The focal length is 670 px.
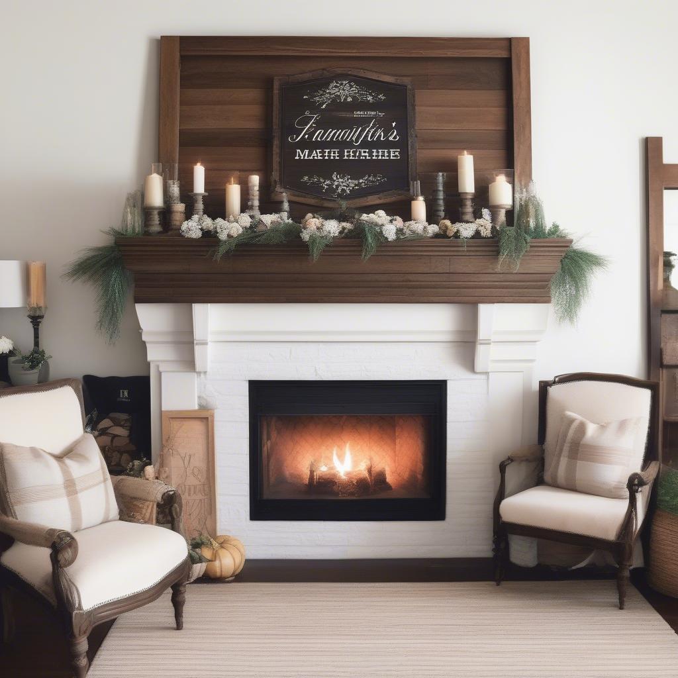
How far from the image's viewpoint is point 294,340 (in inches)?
133

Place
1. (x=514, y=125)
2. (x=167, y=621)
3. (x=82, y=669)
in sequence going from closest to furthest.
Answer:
(x=82, y=669)
(x=167, y=621)
(x=514, y=125)

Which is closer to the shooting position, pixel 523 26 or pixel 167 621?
pixel 167 621

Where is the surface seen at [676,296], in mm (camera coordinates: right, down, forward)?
(1767, -224, 3490)

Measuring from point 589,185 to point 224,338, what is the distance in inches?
80.1

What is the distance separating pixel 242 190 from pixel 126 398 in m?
1.23

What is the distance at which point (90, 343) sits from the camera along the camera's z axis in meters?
3.49

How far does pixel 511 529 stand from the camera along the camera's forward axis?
303 centimetres

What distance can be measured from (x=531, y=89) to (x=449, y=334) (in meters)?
1.33

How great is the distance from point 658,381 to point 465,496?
1181 millimetres

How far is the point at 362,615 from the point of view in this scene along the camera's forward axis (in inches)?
113

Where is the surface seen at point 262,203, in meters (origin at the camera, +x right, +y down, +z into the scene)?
(-0.39, -0.69, 3.40)

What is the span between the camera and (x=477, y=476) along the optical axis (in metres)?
3.46

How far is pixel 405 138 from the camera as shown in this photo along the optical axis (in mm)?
3402

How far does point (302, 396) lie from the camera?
11.3 ft

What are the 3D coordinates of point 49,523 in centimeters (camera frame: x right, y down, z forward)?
(-107, 68, 247)

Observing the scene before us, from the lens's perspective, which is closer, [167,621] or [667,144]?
[167,621]

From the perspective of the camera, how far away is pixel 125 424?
3441 mm

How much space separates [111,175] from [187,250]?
65cm

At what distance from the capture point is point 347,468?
3605 millimetres

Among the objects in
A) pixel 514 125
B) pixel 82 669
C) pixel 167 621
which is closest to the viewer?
pixel 82 669

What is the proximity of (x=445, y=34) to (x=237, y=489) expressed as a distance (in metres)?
2.57
